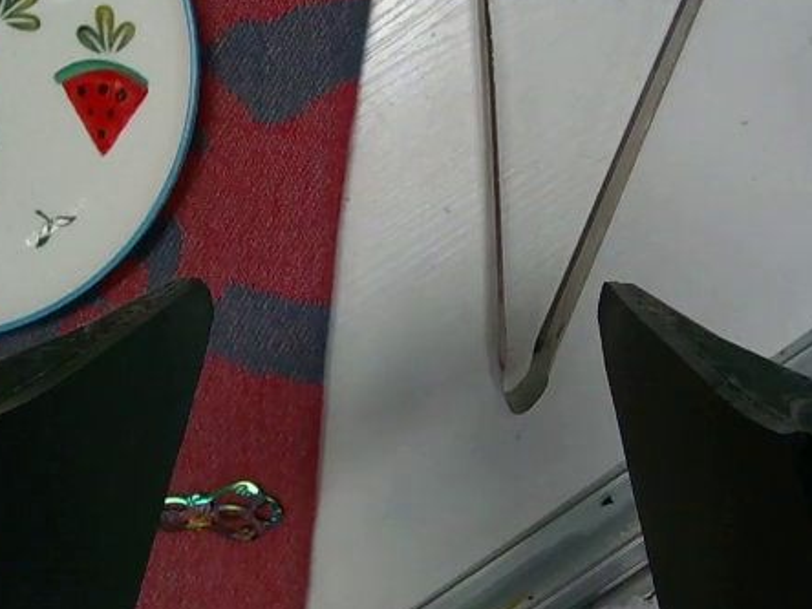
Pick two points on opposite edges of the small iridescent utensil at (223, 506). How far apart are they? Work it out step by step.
Real size ≈ 2.0 cm
Edge pixels: (220, 532), (226, 485)
Size in the image = √((226 − 220)² + (532 − 485)²) = 47 px
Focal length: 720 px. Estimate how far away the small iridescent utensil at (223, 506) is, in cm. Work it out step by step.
Distance = focal length × real size / size in the image = 720 × 2.0 / 47 = 30.6 cm
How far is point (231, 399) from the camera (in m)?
0.291
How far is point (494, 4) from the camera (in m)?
0.292
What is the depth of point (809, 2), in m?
0.300
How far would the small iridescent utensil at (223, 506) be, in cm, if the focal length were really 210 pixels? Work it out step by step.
Distance = focal length × real size / size in the image = 210 × 2.0 / 47 = 8.9 cm
